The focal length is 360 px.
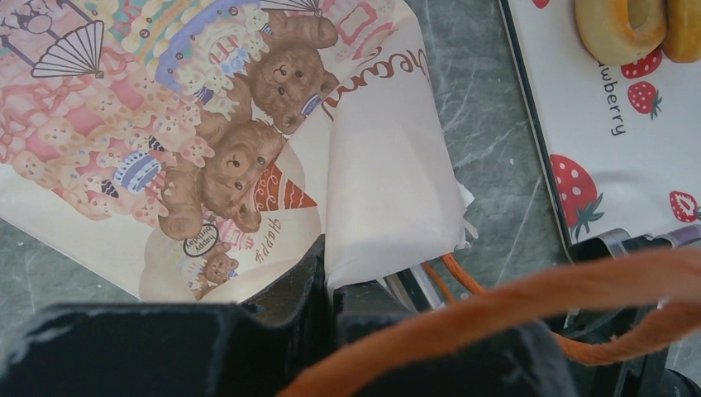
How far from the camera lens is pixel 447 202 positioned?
143 mm

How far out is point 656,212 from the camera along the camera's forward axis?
0.359 metres

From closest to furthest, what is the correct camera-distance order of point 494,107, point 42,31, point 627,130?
point 42,31 < point 494,107 < point 627,130

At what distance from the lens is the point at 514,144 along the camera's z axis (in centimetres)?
32.9

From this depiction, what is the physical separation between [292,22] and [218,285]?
210 millimetres

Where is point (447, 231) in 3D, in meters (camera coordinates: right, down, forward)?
(0.037, 0.012, 0.135)

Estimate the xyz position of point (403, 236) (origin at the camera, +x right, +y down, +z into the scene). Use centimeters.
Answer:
(2.0, 1.3, 12.9)

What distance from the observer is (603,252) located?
0.862ft

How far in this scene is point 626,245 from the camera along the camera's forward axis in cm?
25.1

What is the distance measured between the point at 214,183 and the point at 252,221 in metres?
0.042

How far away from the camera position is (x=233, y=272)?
0.870 feet

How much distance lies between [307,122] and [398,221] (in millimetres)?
171

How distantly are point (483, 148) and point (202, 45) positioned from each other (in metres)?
0.249

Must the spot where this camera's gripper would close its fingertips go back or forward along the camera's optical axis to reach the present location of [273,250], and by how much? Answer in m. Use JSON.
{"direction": "forward", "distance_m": 0.112}

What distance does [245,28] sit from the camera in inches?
10.82

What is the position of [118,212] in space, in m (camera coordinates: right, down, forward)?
(-0.173, 0.008, 0.265)

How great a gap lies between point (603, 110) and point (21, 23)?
484mm

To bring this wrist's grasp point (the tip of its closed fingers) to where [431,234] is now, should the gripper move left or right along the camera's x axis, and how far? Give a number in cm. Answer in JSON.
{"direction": "right", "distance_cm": 3.6}

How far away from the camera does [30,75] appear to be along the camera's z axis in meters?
0.251

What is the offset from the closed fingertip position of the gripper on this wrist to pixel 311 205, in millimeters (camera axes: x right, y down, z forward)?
(-22, -14, 114)

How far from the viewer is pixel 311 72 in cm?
28.1

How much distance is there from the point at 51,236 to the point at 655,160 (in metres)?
0.540

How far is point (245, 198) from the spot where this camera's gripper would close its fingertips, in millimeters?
144

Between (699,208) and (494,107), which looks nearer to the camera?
(494,107)

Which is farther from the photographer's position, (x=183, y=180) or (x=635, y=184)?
(x=635, y=184)

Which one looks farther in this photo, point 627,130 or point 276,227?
point 627,130

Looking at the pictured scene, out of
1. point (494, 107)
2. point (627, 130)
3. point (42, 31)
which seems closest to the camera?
point (42, 31)
